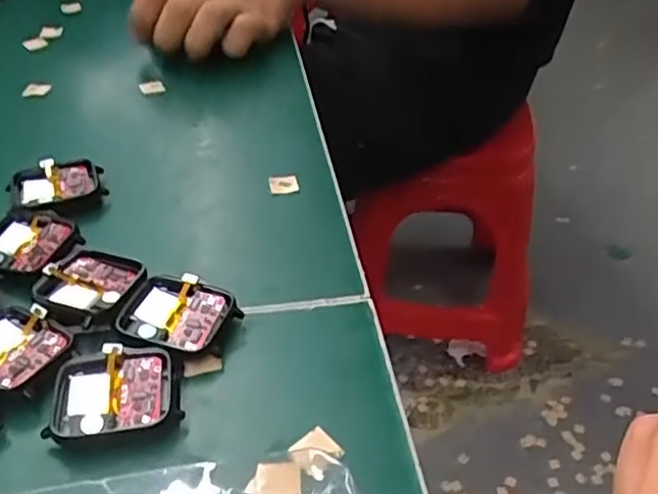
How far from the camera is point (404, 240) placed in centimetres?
147.4

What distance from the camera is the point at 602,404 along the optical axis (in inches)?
45.91

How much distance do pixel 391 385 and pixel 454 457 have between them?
35.49 inches

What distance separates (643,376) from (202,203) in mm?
995

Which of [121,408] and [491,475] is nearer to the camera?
[121,408]

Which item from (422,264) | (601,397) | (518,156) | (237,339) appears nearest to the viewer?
(237,339)

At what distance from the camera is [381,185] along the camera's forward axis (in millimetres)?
1036

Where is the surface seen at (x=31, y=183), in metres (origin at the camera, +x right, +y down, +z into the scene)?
(-0.157, -0.034, 0.343)

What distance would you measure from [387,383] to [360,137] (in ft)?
2.114

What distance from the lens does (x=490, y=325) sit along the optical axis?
1.220 m

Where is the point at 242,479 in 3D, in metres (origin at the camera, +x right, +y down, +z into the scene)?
(-0.030, 0.081, 0.227)

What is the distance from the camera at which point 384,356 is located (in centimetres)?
26.6

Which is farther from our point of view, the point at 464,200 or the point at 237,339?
the point at 464,200

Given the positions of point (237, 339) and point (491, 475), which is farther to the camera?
point (491, 475)

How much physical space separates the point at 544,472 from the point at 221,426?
37.91 inches

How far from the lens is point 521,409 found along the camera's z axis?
1.161m

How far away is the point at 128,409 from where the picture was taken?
9.38 inches

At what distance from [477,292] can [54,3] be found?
1345mm

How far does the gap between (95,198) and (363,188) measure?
722 mm

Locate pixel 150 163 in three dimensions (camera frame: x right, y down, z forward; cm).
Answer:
(-15.3, -7.1, 55.6)

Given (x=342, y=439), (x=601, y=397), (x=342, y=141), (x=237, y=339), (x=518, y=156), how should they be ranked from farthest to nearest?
(x=601, y=397) > (x=518, y=156) > (x=342, y=141) > (x=237, y=339) > (x=342, y=439)

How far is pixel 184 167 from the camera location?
553mm

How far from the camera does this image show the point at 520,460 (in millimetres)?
1078
